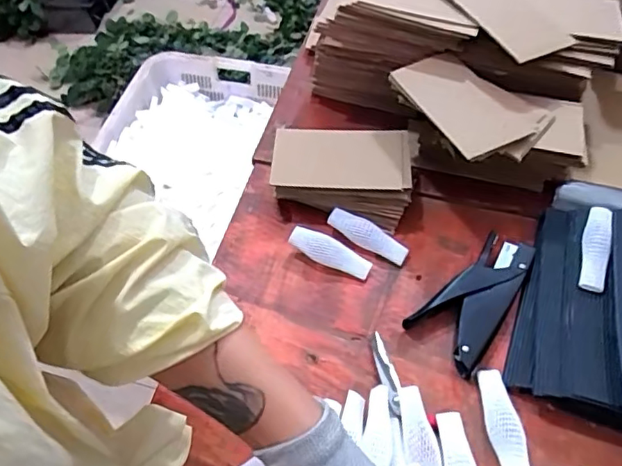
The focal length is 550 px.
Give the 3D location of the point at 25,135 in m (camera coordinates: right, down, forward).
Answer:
(-0.144, -0.049, 0.272)

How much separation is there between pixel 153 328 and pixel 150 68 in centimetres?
145.2

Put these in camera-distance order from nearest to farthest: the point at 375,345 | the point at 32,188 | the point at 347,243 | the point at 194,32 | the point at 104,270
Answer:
the point at 32,188
the point at 104,270
the point at 375,345
the point at 347,243
the point at 194,32

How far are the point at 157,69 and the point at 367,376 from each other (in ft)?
4.451

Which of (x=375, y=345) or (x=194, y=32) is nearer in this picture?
(x=375, y=345)

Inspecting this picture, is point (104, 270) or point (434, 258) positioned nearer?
point (104, 270)

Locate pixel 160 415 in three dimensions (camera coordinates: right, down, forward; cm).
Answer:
(-11.3, 13.7, 40.9)

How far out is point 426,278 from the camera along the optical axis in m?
0.579

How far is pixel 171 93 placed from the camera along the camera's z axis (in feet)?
5.346

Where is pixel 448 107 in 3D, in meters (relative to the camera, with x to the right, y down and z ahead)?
(0.140, -0.128, 0.574)

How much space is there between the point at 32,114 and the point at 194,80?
4.717 feet

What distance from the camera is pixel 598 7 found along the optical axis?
650 mm

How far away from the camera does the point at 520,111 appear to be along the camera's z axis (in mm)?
591

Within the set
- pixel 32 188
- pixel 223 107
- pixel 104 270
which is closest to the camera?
pixel 32 188

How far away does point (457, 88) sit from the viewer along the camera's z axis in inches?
23.57

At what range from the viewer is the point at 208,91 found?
5.407ft

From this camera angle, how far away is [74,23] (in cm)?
225.5

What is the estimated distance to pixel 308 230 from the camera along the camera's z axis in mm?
577

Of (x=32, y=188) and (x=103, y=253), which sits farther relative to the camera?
(x=103, y=253)

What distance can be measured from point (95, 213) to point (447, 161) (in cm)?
46.0

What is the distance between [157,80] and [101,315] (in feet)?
4.793

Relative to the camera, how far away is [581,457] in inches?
18.44

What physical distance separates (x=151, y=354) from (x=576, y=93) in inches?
21.53
